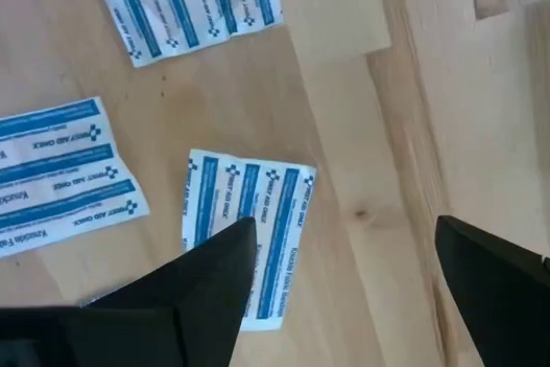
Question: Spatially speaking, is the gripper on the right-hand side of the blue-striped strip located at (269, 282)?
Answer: Yes.

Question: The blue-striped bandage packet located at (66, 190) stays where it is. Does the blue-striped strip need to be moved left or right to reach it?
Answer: Left.

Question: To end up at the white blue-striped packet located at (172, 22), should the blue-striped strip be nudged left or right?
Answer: Left.

